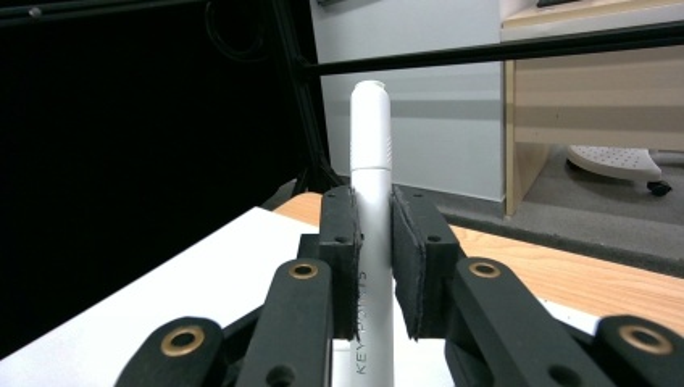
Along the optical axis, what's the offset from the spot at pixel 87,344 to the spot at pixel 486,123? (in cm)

93

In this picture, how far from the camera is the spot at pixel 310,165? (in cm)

143

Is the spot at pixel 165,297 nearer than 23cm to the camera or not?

No

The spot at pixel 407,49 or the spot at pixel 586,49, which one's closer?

spot at pixel 586,49

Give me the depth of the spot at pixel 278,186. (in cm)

157

